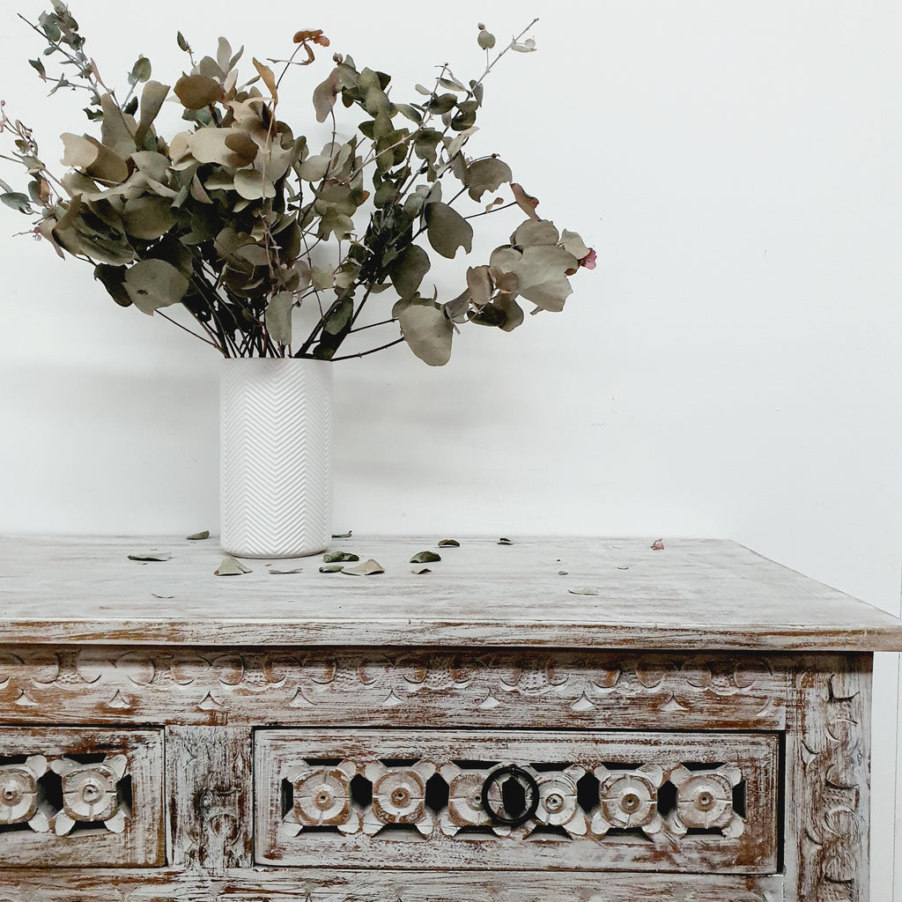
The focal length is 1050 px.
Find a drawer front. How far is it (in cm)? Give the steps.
Pixel: (518, 798)
Endpoints: (255, 794), (774, 802)
Span in the image = √((774 − 255)² + (802 − 794)²) = 519 px
Real span ≈ 43.0 cm
Distance from the camera = focal length × real span / span in the image = 1050 × 43.0 / 519 = 87.0 cm
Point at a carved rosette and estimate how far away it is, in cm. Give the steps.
Pixel: (91, 794)
Endpoints: (64, 835), (113, 755)
Span in the image = √((113 − 64)² + (835 − 755)²) = 94 px
Real span ≈ 7.7 cm
Distance from the camera = focal length × real span / span in the image = 1050 × 7.7 / 94 = 86.0 cm
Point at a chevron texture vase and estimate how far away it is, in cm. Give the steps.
Pixel: (275, 457)
Endpoints: (273, 557), (277, 360)
Span in the image = √((277 − 273)² + (557 − 360)²) = 197 px
Real span ≈ 20.1 cm
Distance from the camera = focal length × real span / span in the image = 1050 × 20.1 / 197 = 107.1 cm
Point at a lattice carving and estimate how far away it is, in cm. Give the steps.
Pixel: (490, 796)
Endpoints: (292, 796), (731, 803)
Span in the image = √((731 − 292)² + (803 − 796)²) = 439 px
Real span ≈ 36.4 cm
Distance from the camera = focal length × real span / span in the image = 1050 × 36.4 / 439 = 87.1 cm
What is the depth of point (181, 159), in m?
0.94
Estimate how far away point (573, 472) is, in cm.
128.9
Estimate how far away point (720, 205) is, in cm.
127.7
